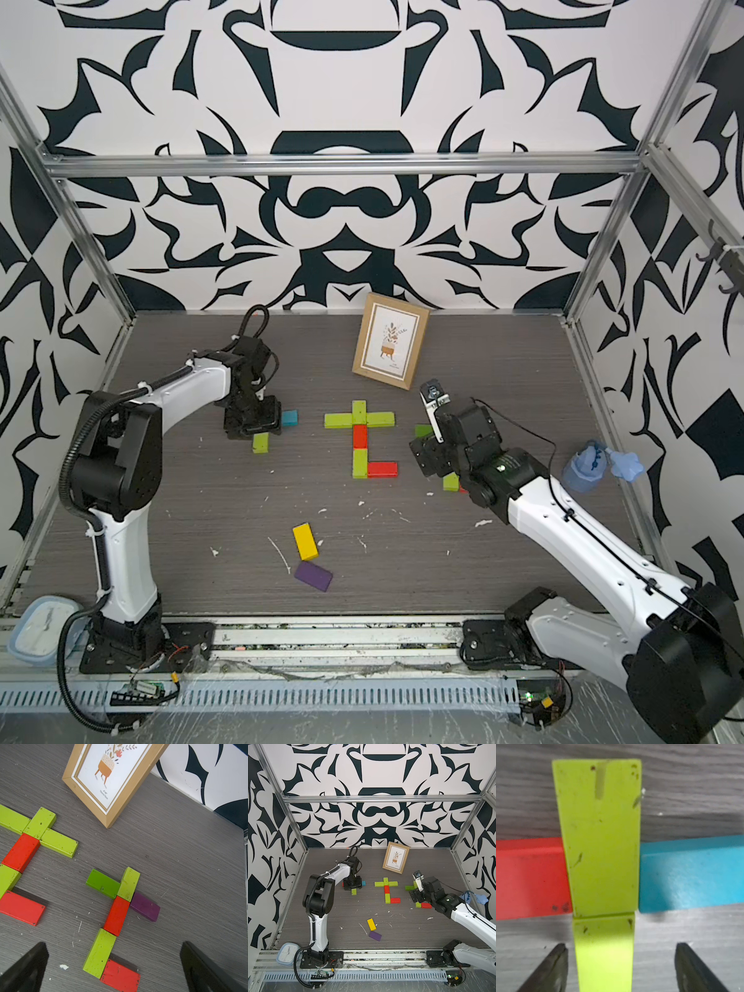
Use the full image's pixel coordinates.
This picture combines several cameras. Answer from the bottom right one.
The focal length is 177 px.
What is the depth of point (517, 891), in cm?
7.3
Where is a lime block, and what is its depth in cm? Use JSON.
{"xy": [598, 834], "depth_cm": 6.8}
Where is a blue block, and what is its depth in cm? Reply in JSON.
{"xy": [700, 873], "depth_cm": 8.0}
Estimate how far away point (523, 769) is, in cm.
6.9
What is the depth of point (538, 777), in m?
0.07
